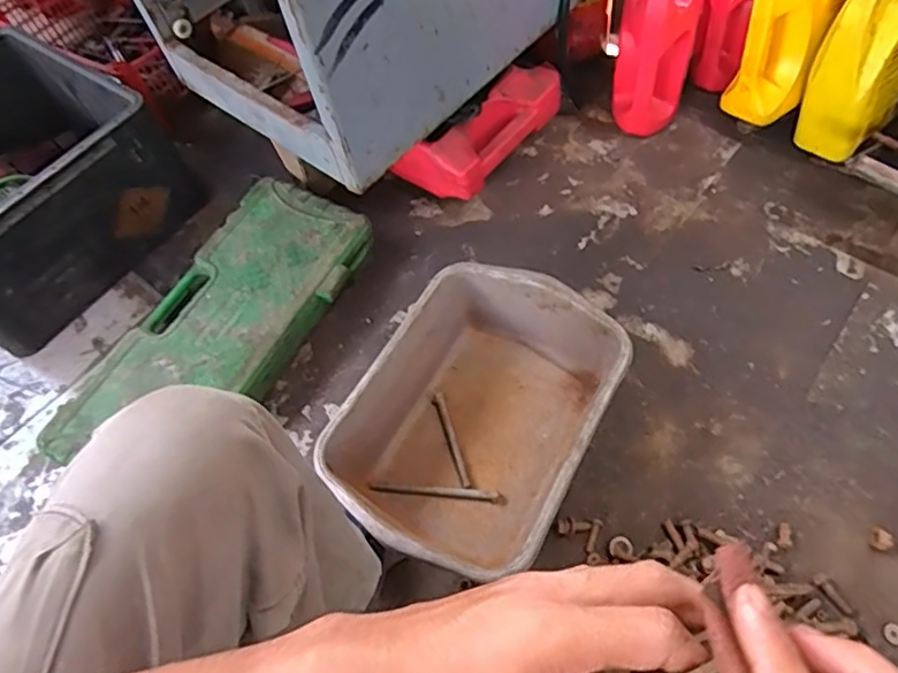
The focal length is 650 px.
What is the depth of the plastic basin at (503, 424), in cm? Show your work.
Endpoints: (537, 272), (399, 553)
True span ~ 38.0 cm
Span in the image = sqrt((537 - 399)**2 + (553 - 272)**2) = 313 px
Distance = focal length * true span / span in the image = 650 * 38.0 / 313 = 78.9 cm
